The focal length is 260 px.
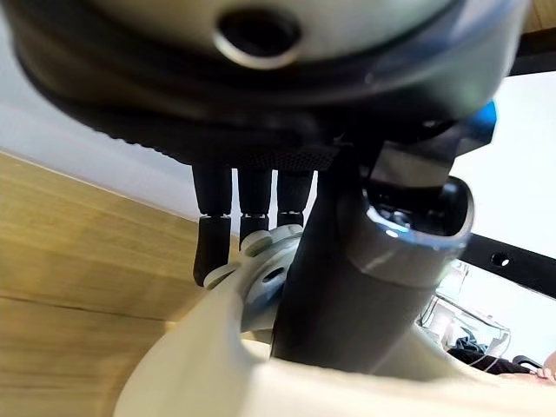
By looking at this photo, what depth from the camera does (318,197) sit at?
0.068 metres

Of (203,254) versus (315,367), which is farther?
(203,254)

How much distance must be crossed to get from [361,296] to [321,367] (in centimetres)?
3.2

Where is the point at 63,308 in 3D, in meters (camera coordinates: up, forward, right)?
(-0.054, 0.157, -0.135)

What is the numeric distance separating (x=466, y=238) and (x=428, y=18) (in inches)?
1.67

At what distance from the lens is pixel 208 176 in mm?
136

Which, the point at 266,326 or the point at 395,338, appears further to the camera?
the point at 266,326

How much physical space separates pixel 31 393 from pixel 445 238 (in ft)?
0.602

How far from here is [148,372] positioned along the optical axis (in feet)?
0.238

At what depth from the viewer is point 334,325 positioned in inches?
2.73

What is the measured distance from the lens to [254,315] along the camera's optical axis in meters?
0.097

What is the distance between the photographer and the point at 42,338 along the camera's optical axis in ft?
0.469

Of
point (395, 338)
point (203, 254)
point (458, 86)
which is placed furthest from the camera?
point (203, 254)

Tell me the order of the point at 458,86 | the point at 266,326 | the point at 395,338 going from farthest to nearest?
the point at 266,326 → the point at 395,338 → the point at 458,86

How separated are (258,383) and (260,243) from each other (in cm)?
6.9

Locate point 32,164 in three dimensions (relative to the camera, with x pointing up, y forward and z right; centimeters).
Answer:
(2.8, 13.4, -13.2)

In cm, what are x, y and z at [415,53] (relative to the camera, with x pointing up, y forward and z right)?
(2.6, 4.2, 2.0)

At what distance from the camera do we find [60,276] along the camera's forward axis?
0.154 m

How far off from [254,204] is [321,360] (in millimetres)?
93

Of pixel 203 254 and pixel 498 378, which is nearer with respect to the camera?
pixel 498 378

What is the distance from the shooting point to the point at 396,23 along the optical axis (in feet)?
0.131

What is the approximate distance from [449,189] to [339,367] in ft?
0.189

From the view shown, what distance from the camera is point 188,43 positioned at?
0.042 metres
